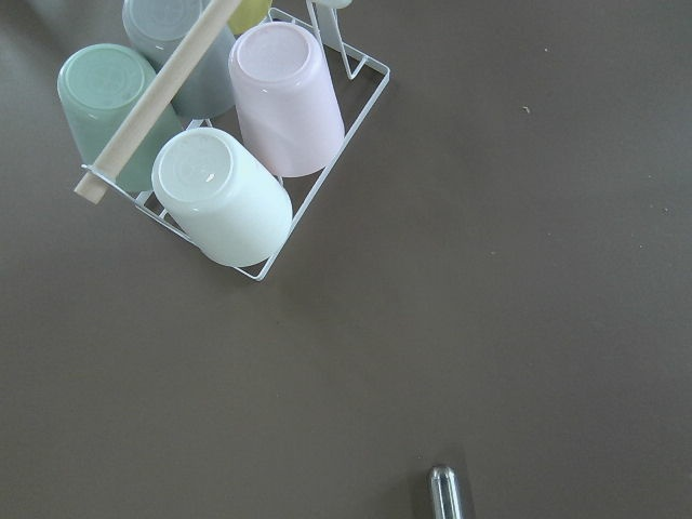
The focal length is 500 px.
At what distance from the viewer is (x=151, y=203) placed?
17.88 inches

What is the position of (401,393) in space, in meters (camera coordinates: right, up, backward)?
(0.046, -0.108, -0.417)

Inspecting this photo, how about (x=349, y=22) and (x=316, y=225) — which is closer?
(x=316, y=225)

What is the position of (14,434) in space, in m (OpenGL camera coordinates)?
(-0.280, -0.145, -0.421)

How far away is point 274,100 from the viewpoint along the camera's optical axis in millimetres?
301

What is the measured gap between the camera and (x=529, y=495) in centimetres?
39.9

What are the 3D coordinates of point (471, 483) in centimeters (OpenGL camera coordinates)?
(10.0, -17.7, -40.2)

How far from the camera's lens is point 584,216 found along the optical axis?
43.8 cm

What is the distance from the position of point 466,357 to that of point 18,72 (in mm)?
495

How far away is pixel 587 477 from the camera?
0.400 meters

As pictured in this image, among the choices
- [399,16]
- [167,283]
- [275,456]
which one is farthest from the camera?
[399,16]

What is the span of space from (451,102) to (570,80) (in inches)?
4.37

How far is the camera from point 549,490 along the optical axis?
15.72 inches

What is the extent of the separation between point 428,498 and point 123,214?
35.7 cm

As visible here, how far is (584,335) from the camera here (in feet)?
1.379

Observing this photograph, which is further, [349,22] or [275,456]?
[349,22]

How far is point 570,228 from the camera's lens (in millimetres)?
437

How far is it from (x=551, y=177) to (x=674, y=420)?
0.223 metres

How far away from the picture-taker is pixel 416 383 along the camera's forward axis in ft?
1.371

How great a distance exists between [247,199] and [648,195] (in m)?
0.354

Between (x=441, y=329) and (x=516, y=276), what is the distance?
79 millimetres

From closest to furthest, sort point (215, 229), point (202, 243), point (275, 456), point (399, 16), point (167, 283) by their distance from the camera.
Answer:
point (215, 229), point (202, 243), point (275, 456), point (167, 283), point (399, 16)
